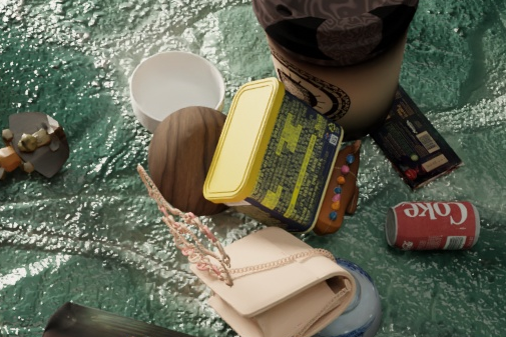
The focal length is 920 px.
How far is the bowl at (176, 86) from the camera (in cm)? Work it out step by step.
Edges: (130, 101), (220, 72)
True size ~ 10.6 cm
Apparent size = sqrt((220 - 130)**2 + (101 - 72)**2) = 95 px
Depth = focal length * true size / apparent size = 920 * 10.6 / 95 = 102.7 cm
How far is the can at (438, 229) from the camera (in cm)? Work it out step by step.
Edges: (385, 225), (479, 225)
True size ~ 10.5 cm
Apparent size = 479 - 385 = 94 px
Depth = focal length * true size / apparent size = 920 * 10.5 / 94 = 102.8 cm
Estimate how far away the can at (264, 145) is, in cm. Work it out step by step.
Edges: (277, 78), (232, 207)
True size ~ 14.4 cm
Apparent size = sqrt((277 - 232)**2 + (207 - 78)**2) = 137 px
Depth = focal length * true size / apparent size = 920 * 14.4 / 137 = 96.7 cm
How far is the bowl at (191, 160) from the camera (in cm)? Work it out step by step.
Edges: (197, 106), (198, 215)
True size ~ 11.8 cm
Apparent size = sqrt((198 - 197)**2 + (215 - 106)**2) = 109 px
Depth = focal length * true size / apparent size = 920 * 11.8 / 109 = 99.6 cm
